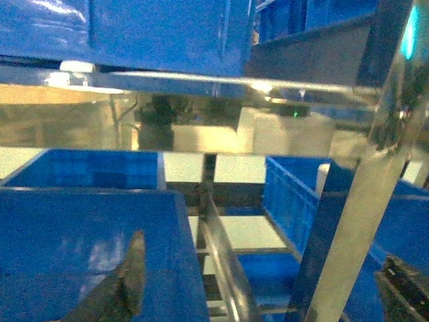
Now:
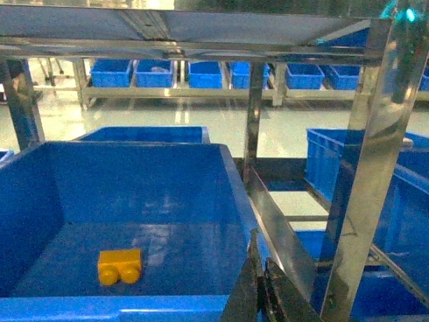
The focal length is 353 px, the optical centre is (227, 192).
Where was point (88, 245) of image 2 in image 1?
[27, 307]
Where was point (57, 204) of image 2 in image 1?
out of view
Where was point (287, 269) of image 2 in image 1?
out of view
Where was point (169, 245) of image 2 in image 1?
hidden
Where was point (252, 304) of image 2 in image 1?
on the gripper
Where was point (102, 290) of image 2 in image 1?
out of view
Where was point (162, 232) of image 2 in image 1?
hidden
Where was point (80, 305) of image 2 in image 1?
out of view
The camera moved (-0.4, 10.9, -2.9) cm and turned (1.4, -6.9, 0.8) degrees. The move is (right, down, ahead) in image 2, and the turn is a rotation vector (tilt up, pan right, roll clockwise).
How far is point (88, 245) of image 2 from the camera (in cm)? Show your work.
In image 1: (27, 307)
Lens distortion: small
Corrected for the turn = (27, 307) rotated by (-1.4, 6.9, -0.8) degrees = (80, 312)
Parallax in y = 312 - 245 = 67 px
Pixels from centre = 312 - 192 = 120 px
Depth = (focal length * move down - pixels from centre * move ahead) / parallax = (353 * 10.9 - 120 * (-2.9)) / 67 = (3847.7 - (-348)) / 67 = 4195.7 / 67 = 62.6 cm
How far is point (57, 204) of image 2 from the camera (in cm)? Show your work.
In image 1: out of view, so can't triangulate
Estimated depth: about 68.3 cm
